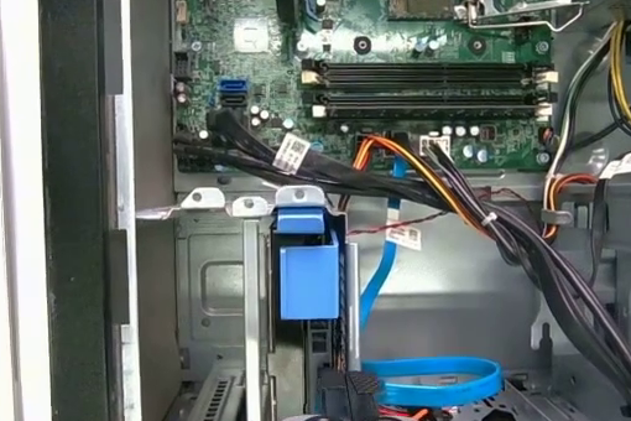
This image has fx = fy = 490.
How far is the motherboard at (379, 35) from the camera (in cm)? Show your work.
Physical size ≈ 24.6 cm
Endpoints: (173, 35), (551, 35)
Size in the image = 551 − 173 = 378 px
Distance = focal length × physical size ÷ size in the image = 490 × 24.6 ÷ 378 = 31.9 cm
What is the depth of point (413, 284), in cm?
34.3
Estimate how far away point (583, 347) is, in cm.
22.0
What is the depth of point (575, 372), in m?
0.308
